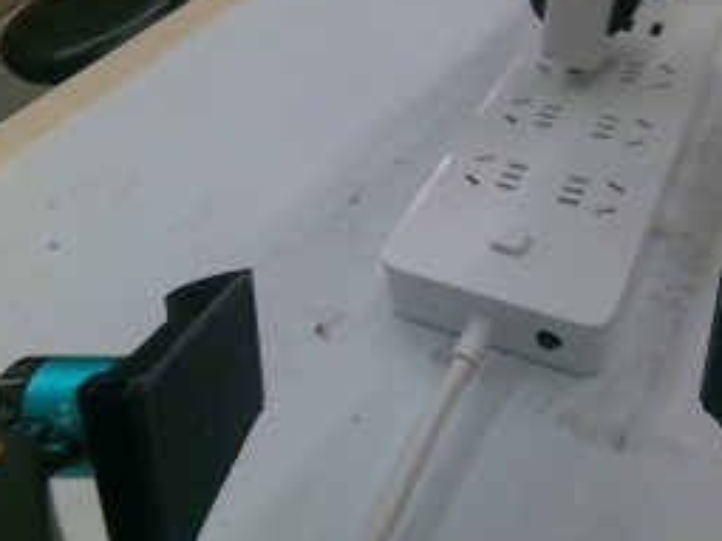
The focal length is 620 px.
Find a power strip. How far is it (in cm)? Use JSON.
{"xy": [522, 236], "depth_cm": 22.1}
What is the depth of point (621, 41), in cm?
30.1
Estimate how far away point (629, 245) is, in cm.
21.6
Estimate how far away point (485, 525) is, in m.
0.19
